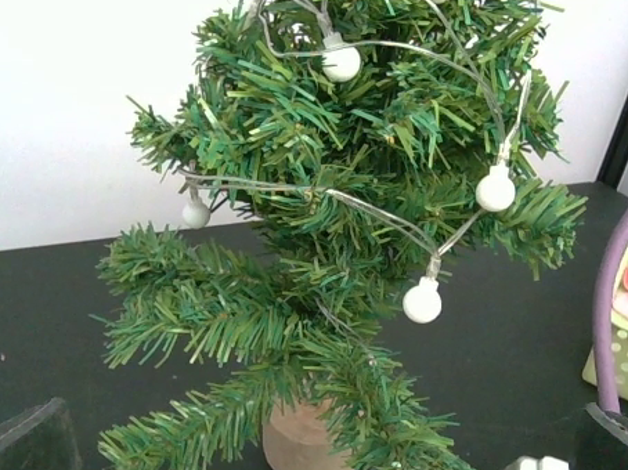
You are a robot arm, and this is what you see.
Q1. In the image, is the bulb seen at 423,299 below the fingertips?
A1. No.

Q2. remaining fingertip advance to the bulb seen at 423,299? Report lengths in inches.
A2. Approx. 4.6in.

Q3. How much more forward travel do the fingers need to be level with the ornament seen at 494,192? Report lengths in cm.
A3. About 13.5cm along the axis.

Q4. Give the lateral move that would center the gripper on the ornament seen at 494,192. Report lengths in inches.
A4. Should be 2.6in to the right.

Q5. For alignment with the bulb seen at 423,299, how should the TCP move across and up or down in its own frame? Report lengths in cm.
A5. The gripper should go 3.7cm to the right and 4.0cm down.

